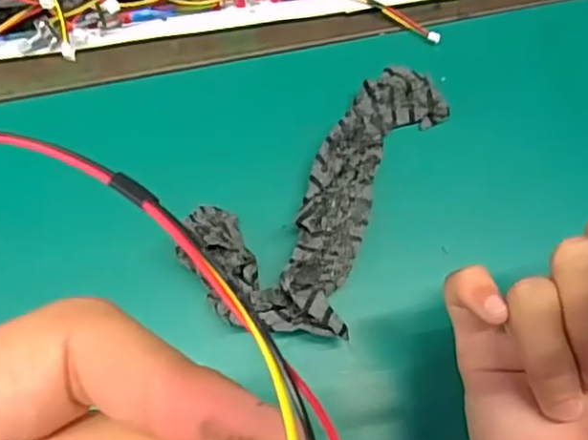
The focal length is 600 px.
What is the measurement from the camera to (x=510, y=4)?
405 mm

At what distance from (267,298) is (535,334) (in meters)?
0.134

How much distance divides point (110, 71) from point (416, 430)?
285 mm

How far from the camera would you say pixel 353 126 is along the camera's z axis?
0.352 m

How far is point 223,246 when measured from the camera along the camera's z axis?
0.309m

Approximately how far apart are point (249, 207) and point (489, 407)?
0.238 meters

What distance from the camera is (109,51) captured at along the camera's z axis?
14.64 inches

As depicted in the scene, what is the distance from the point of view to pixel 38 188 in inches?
14.10

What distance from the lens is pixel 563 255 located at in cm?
22.2

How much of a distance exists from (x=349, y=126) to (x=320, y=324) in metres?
0.119

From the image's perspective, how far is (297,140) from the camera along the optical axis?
1.384 feet

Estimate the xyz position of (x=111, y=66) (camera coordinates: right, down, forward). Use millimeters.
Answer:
(-111, -92, 373)

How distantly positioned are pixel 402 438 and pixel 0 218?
0.888ft

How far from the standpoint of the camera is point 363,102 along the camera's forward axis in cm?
35.4

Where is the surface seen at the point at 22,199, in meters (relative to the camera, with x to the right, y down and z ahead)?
(-0.161, -0.012, 0.354)

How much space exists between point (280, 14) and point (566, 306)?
259 millimetres

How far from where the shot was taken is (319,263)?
1.053ft

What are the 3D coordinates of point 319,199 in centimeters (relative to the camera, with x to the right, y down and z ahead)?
(1.4, -1.0, 33.1)
